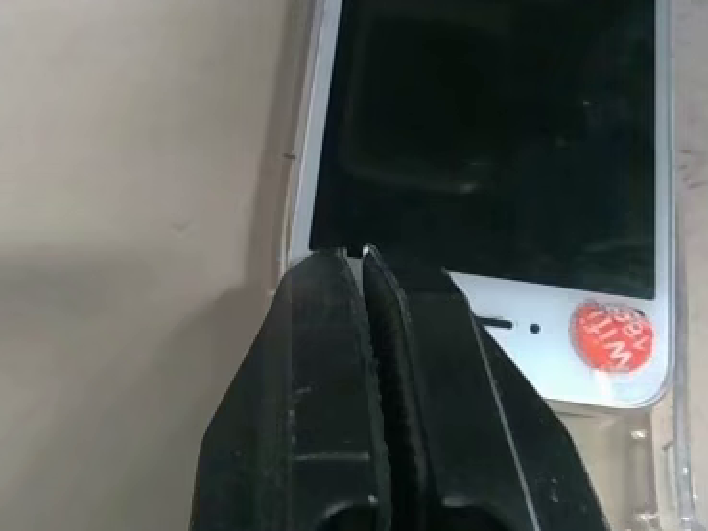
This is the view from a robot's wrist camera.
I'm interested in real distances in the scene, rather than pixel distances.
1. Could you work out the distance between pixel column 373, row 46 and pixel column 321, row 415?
About 6.9 centimeters.
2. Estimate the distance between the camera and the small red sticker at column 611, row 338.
About 10.5 centimeters.
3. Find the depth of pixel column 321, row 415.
About 6.4 centimeters.
